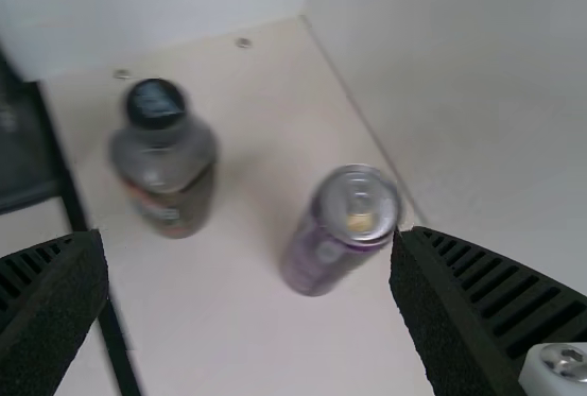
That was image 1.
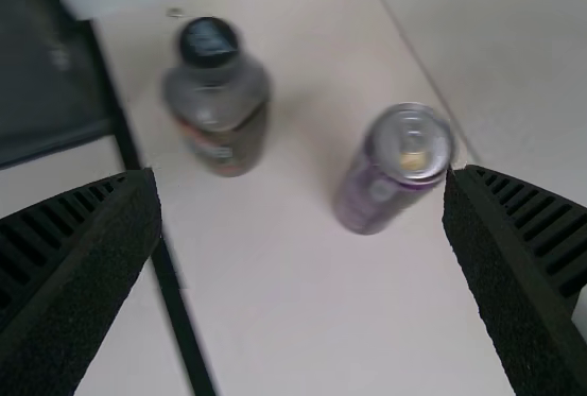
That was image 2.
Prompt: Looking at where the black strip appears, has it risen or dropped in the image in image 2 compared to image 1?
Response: risen

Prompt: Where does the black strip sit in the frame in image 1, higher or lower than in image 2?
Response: lower

